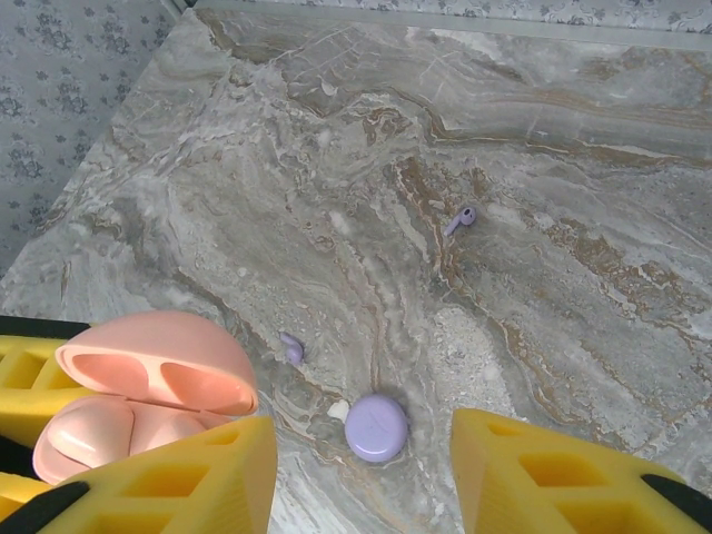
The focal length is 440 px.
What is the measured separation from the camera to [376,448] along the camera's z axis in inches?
12.81

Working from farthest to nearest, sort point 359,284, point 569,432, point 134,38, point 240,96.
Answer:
point 134,38 > point 240,96 > point 359,284 > point 569,432

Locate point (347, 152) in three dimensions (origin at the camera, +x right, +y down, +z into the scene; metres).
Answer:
(-0.010, -0.122, 0.462)

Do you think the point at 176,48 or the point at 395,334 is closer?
the point at 395,334

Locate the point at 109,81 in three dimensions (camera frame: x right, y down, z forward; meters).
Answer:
(-0.387, -0.290, 0.672)

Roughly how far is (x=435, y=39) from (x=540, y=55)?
116 mm

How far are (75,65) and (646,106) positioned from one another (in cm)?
72.5

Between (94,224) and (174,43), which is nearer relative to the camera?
(94,224)

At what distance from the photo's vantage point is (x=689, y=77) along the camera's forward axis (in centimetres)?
36.8

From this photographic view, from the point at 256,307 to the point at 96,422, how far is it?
0.341 m

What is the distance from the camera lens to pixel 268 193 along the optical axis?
47.8 centimetres

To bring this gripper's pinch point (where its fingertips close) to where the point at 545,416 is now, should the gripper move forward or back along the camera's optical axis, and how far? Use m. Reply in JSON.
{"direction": "forward", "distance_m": 0.219}

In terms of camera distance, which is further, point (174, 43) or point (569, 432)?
point (174, 43)

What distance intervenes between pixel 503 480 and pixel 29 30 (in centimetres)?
76.3

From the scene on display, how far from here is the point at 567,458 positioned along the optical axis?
0.229 feet

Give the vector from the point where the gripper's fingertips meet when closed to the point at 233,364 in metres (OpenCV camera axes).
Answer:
(-0.028, -0.014, 0.001)

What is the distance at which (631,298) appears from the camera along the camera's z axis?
0.321 meters

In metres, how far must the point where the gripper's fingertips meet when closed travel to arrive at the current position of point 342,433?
0.283

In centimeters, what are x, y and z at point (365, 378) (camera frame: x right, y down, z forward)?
(0.7, 9.4, 36.7)

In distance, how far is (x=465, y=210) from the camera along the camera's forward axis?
379 mm

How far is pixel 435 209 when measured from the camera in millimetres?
403

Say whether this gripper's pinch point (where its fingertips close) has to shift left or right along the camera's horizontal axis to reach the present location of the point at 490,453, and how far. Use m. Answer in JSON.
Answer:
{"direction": "right", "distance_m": 0.020}

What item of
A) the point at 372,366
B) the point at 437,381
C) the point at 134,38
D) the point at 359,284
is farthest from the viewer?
the point at 134,38

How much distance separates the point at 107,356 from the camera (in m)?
0.097

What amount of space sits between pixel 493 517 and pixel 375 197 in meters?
0.379

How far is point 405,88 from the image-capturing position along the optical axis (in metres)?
0.468

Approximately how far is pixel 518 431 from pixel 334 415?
30.6 centimetres
